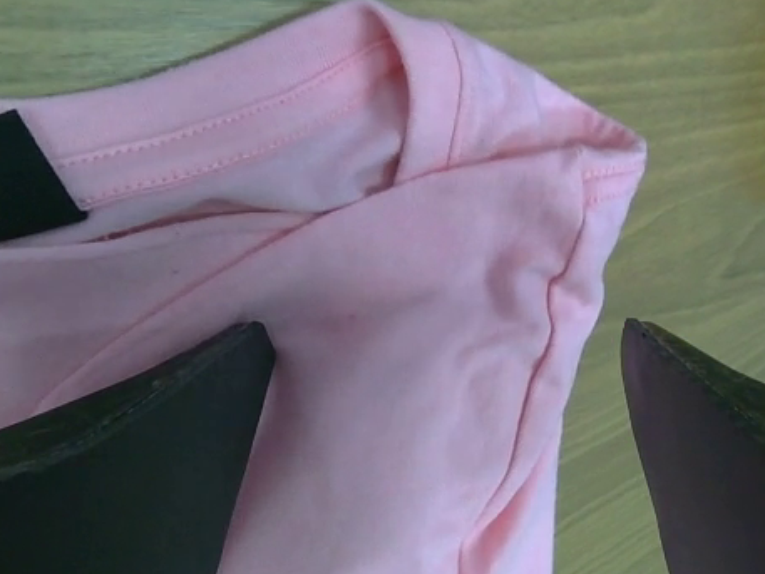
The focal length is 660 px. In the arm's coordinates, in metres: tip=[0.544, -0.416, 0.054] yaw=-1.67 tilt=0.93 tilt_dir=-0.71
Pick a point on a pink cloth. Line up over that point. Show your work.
Pink cloth: pixel (357, 181)
Going straight down, the gripper lands at: (417, 324)
Offset right in the image ≈ -0.010 m
Offset up in the image ≈ 0.034 m
Image right, in the arm's axes = (cos(yaw), sin(yaw)) = (cos(-1.67), sin(-1.67)) = (-0.099, -0.995)
Image up, in the arm's axes = (-sin(yaw), cos(yaw)) = (0.995, -0.099)
Move = offset right × image right + offset up × image up = -0.010 × (-0.099, -0.995) + 0.034 × (0.995, -0.099) = (0.035, 0.007) m
New position = tip + move = (0.544, -0.416) + (0.035, 0.007) = (0.579, -0.409) m
Distance to move = √(0.035² + 0.007²) = 0.036 m
Lined up before the move (within 0.02 m)? 0.036 ≥ 0.02, so no
